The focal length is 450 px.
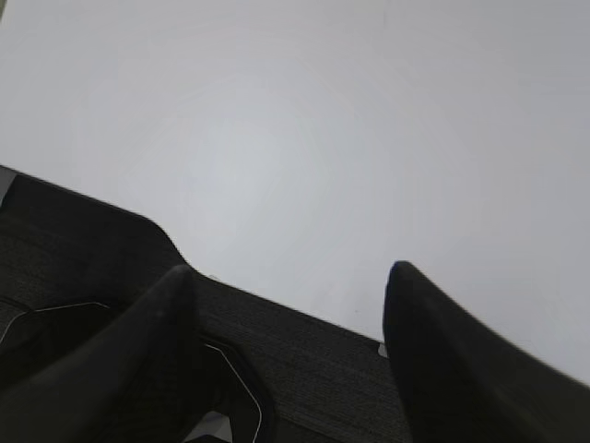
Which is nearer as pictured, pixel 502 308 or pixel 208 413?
pixel 502 308

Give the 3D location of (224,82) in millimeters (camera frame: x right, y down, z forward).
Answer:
(-55, -93, 345)

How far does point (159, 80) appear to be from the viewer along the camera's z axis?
346 millimetres

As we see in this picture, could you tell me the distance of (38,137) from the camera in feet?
1.099

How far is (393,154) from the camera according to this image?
32.6 cm

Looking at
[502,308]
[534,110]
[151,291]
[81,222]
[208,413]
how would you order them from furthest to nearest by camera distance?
[81,222], [208,413], [534,110], [502,308], [151,291]

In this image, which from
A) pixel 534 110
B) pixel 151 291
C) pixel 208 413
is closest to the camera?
pixel 151 291

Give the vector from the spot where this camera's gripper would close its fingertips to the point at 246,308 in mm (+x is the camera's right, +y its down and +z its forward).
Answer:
(-109, 202, 868)

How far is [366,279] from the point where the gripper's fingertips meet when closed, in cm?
18.9

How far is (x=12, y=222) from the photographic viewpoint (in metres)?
1.039

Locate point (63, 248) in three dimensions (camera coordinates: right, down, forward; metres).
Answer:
(-0.523, 0.099, 1.021)

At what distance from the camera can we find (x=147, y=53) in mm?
353

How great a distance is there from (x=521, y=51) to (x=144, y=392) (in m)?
0.364

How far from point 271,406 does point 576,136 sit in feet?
2.583

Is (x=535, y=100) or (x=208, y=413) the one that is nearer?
(x=535, y=100)

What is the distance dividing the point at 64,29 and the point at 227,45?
130 millimetres

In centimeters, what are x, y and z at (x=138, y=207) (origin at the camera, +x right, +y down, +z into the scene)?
(-11.1, 0.2, 31.9)

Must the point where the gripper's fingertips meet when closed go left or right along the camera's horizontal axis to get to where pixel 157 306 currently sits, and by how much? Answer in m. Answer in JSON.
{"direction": "left", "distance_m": 0.028}

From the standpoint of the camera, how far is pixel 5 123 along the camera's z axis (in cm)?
33.9

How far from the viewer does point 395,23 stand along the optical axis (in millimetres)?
357

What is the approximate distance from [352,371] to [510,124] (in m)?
0.745

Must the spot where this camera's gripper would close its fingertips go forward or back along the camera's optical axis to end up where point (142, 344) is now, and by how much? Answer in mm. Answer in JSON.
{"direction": "back", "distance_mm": 39}

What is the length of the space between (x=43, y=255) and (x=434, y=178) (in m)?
0.970

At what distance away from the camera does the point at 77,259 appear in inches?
39.89

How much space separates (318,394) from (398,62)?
2.555 feet

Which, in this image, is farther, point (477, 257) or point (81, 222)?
point (81, 222)

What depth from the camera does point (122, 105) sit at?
13.42 inches
